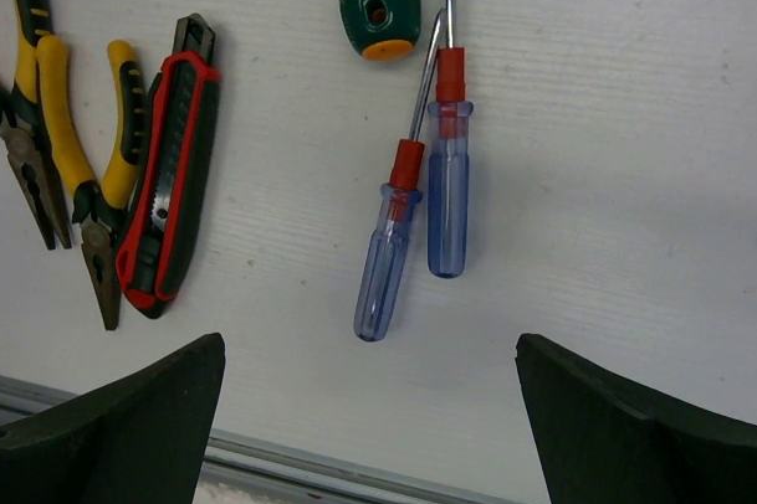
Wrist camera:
Prompt: If this photo were rotated a quarter turn clockwise, which part would the pliers at pixel <76, 158> end up in, bottom or top?
Response: top

Prompt: Which side of the pliers at pixel <76, 158>, left or right as the camera sees it, would you poke so that it slides farther from the green screwdriver at pixel <380, 6>?
Response: right

Prompt: If someone pokes the left side of the cutter at pixel <167, 170> from the camera's perspective, does it slide farther or closer with respect to the green screwdriver at pixel <380, 6>?
Response: closer

